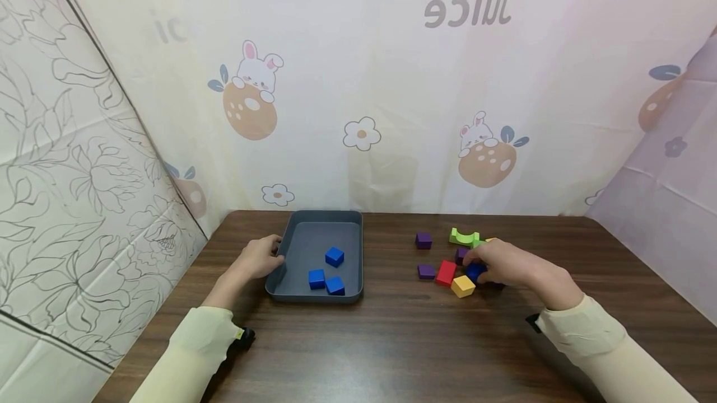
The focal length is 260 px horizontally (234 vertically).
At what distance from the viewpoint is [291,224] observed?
68.3cm

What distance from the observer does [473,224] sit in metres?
0.663

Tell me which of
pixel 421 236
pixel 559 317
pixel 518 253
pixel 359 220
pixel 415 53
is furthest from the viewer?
pixel 359 220

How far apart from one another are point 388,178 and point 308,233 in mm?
253

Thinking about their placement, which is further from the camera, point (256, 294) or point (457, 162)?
point (457, 162)

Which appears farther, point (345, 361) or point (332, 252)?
point (332, 252)

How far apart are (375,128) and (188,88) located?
39.7cm

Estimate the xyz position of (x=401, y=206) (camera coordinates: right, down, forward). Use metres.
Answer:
(0.141, 0.014, 0.699)

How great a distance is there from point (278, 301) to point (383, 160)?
413 mm

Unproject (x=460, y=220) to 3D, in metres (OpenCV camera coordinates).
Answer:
(0.295, 0.052, 0.695)

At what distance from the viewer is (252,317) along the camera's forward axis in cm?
48.2

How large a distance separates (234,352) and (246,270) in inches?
5.82

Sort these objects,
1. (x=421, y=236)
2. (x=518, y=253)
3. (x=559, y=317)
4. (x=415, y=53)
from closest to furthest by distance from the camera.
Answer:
(x=559, y=317)
(x=518, y=253)
(x=415, y=53)
(x=421, y=236)

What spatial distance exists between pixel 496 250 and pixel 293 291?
385mm

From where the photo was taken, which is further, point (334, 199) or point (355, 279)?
point (334, 199)

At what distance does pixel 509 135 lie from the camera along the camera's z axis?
568 mm

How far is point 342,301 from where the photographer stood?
0.506 metres

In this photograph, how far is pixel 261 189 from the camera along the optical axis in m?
0.698

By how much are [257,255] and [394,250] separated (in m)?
0.305

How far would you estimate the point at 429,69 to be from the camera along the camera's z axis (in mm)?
507

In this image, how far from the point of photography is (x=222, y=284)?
1.388ft

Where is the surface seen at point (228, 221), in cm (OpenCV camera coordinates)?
(-33.6, 5.9, 72.7)

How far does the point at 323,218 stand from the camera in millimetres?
697
